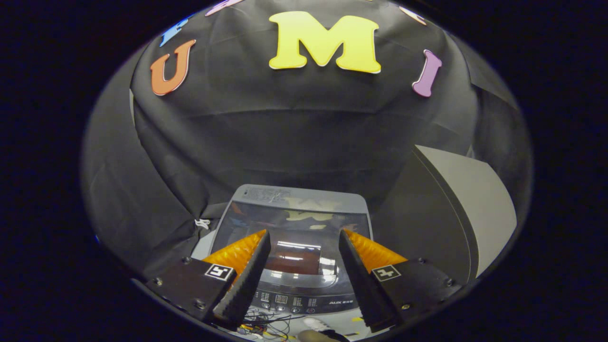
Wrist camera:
What's the distance from my viewpoint to point <414, 92>? Use a full sentence.
The distance between the lens and point <414, 92> is 40.8 centimetres.
Tell me how far into the scene point <362, 223> sits, measured from the camera. Use a full sentence.
The estimated depth of point <362, 223> from the camera is 31.1 centimetres.
Does point <349, 257> appear deeper in the image than point <317, 162>?
No
Let me know the depth of point <296, 156>. Use a full sentence.
From where the picture was taken, point <296, 156> is about 64.7 centimetres away.
Which is nearer in depth, point <238, 245> or point <345, 135>? Use a full sentence.
Of point <238, 245> and point <345, 135>, the shallower in depth is point <238, 245>.
Measure point <349, 257> to point <238, 245>, straight line. Use a full sentence.
Between point <349, 257> and point <238, 245>, the distance is 9.5 centimetres.
Please determine how far apart point <317, 162> and point <345, 135> are. Use a full sentence.
In the real scene, point <317, 162> and point <345, 135> are separated by 18.3 centimetres, point to point.
